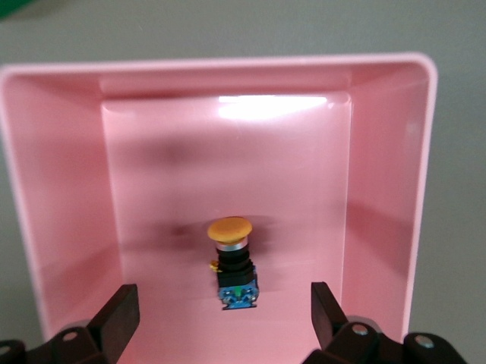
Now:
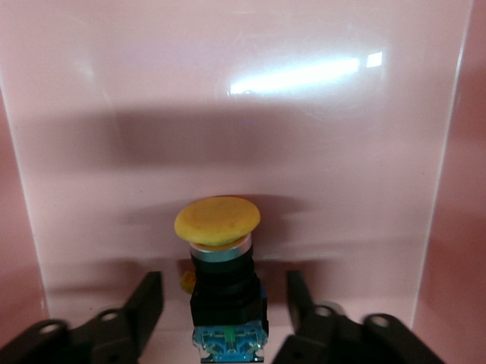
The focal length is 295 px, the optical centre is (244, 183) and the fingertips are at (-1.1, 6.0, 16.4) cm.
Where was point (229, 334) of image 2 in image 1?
[238, 292]
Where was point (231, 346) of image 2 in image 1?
[239, 298]
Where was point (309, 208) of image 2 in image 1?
[278, 221]
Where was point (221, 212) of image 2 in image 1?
[232, 225]
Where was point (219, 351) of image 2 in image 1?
[232, 302]
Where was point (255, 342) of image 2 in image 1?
[252, 295]
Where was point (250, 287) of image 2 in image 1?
[248, 265]
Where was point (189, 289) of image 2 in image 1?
[215, 268]
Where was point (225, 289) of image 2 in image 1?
[235, 265]
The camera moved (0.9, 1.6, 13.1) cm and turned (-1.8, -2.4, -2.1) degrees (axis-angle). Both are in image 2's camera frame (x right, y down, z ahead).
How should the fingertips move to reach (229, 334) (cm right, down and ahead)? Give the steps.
In image 1: (238, 292)
Lens distortion: small
Without the rotation = (238, 292) rotated by (1.8, 2.4, 2.1) degrees = (247, 281)
Disparity in y = 281 − 334 = -53 px
Pixels from centre = 281 − 183 = 98 px
Depth = (focal length × move down − pixels from centre × move ahead) / disparity = (295 × 1.6 − 98 × 13.1) / (-53) = (472 − 1283.8) / (-53) = -811.8 / (-53) = 15.3 cm
Right of the camera = (x − centre x) × depth / focal length = (229 − 244) × 15.3 / 295 = -0.8 cm
Down from the camera = (y − centre y) × depth / focal length = (334 − 183) × 15.3 / 295 = 7.8 cm
From the fingertips = (right, down, depth) − fingertips = (-0.8, 7.8, 15.3) − (-1.1, 6.0, 16.4) = (0.3, 1.8, -1.1) cm
Between the fingers? maybe
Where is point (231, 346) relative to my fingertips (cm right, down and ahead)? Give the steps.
In image 1: (239, 298)
Lens distortion: small
Without the rotation = (239, 298) rotated by (1.8, 2.4, 2.1) degrees = (247, 287)
Disparity in y = 287 − 346 = -59 px
Pixels from centre = 287 − 183 = 104 px
Depth = (focal length × move down − pixels from centre × move ahead) / disparity = (295 × 1.6 − 104 × 13.1) / (-59) = (472 − 1362.4) / (-59) = -890.4 / (-59) = 15.1 cm
Right of the camera = (x − centre x) × depth / focal length = (231 − 244) × 15.1 / 295 = -0.7 cm
Down from the camera = (y − centre y) × depth / focal length = (346 − 183) × 15.1 / 295 = 8.3 cm
From the fingertips = (right, down, depth) − fingertips = (-0.7, 8.3, 15.1) − (-1.1, 6.0, 16.4) = (0.4, 2.3, -1.3) cm
Between the fingers? no
